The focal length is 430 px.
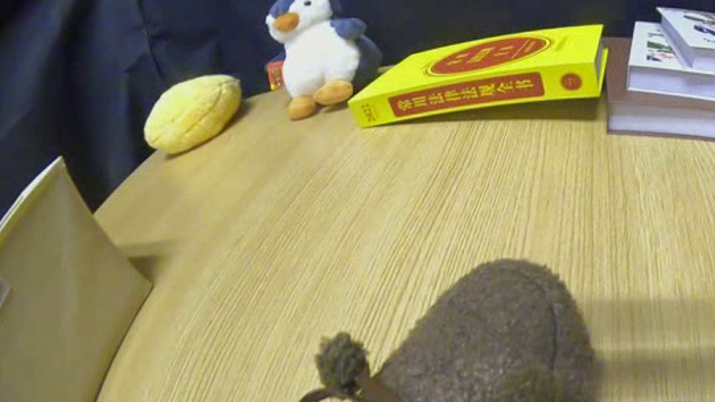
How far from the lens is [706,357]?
5.44 inches

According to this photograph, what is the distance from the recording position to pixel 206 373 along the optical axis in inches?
10.62

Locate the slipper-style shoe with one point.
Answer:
[465, 392]

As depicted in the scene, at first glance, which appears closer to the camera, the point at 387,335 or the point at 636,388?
the point at 636,388

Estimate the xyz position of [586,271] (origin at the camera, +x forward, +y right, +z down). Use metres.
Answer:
(0.214, 0.127, 0.043)

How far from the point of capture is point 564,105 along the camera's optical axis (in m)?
0.39

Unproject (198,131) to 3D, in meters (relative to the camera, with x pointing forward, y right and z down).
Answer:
(0.686, -0.275, -0.142)

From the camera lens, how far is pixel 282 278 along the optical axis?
31.9cm

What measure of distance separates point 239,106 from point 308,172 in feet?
1.52

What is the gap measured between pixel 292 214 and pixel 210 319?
0.414ft

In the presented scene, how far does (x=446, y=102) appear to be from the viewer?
0.42 m

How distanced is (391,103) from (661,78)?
0.27 meters

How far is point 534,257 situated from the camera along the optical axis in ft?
0.79

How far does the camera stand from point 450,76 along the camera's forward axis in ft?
1.36

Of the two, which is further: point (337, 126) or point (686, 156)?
point (337, 126)

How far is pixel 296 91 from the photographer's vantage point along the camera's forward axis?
0.60m

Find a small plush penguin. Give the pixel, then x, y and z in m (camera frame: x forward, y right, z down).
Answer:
(316, 50), at (0.574, -0.077, -0.236)

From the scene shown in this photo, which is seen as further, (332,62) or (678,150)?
(332,62)

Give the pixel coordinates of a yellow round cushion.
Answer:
[193,111]

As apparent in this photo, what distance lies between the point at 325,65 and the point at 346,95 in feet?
0.20
